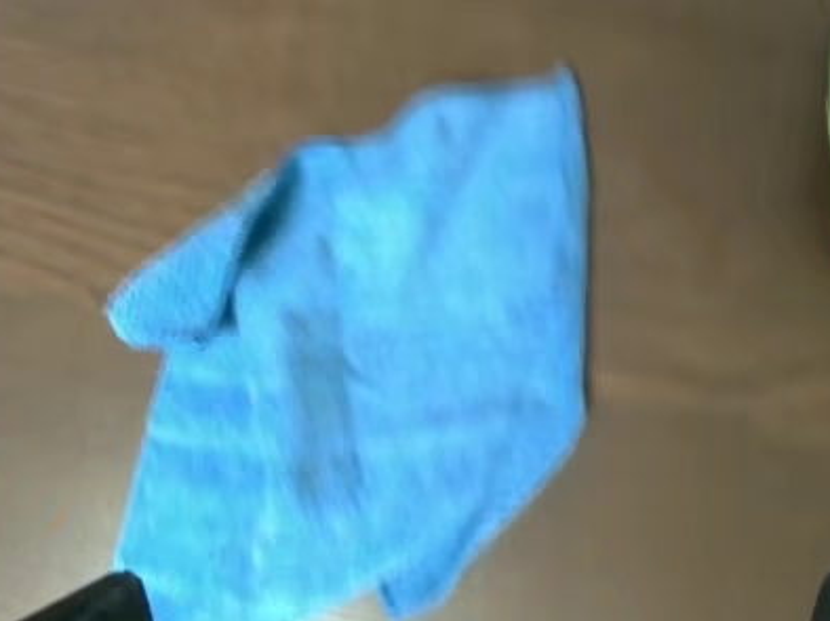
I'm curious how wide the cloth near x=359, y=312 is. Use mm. Around 233 millimeters
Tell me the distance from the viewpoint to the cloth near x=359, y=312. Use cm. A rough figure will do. Around 34 centimeters
